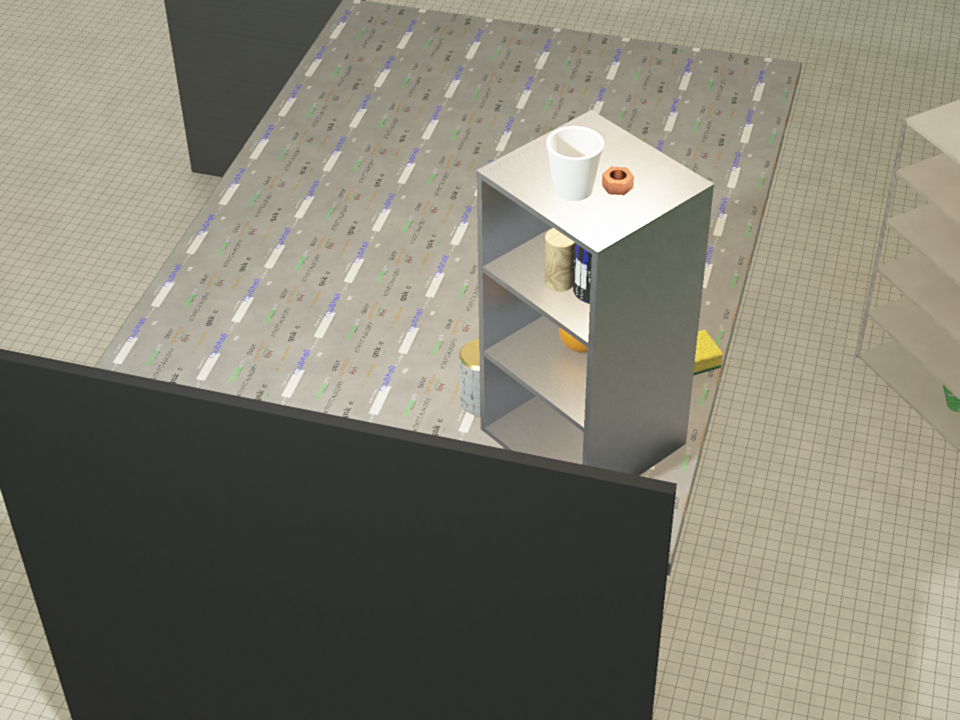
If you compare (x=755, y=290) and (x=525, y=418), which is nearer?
(x=525, y=418)

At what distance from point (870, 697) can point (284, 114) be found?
64.04 inches

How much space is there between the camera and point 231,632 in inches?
102.11

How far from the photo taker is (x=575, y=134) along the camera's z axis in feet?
7.229

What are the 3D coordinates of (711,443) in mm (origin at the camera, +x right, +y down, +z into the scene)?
(517, 186, 3617)

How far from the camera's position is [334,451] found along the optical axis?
222.7 cm

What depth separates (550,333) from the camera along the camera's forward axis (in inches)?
98.79

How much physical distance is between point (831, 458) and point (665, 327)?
53.57 inches

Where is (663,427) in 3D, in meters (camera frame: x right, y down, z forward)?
(0.283, 0.104, 2.499)

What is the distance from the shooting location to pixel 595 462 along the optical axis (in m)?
2.412

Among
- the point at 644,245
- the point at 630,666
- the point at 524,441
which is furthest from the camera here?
the point at 524,441

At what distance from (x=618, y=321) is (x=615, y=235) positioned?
0.150 metres

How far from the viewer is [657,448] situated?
2521 millimetres

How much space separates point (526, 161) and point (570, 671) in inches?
29.81

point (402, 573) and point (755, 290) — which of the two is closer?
point (402, 573)

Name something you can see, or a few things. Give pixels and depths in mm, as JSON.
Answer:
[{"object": "cup", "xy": [574, 161], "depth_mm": 2147}, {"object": "cylinder", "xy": [558, 261], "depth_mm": 2286}]

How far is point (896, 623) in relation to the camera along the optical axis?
3242mm

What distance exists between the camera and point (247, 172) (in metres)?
3.127
